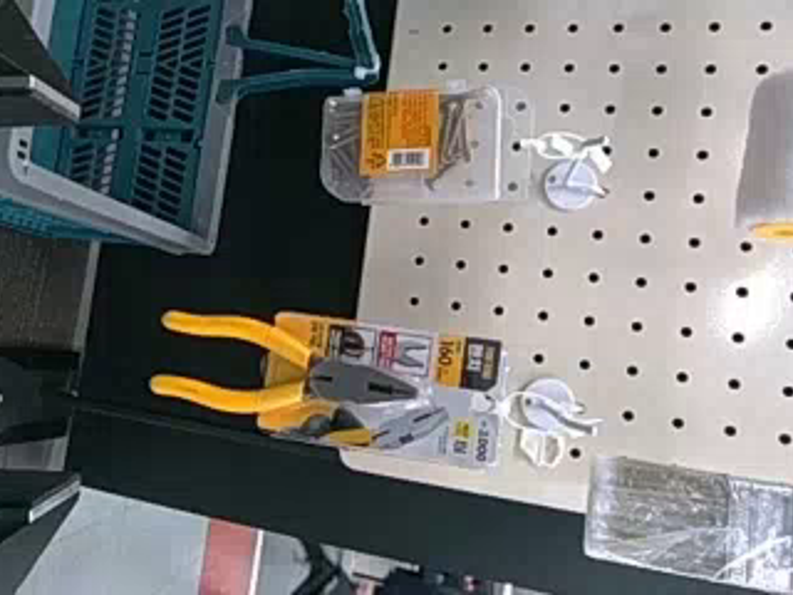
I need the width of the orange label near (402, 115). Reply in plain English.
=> A grasp on the orange label near (402, 115) requires a jaw opening of about 5.3cm.
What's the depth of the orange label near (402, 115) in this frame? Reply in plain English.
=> The orange label near (402, 115) appears at a camera distance of 36.9cm.
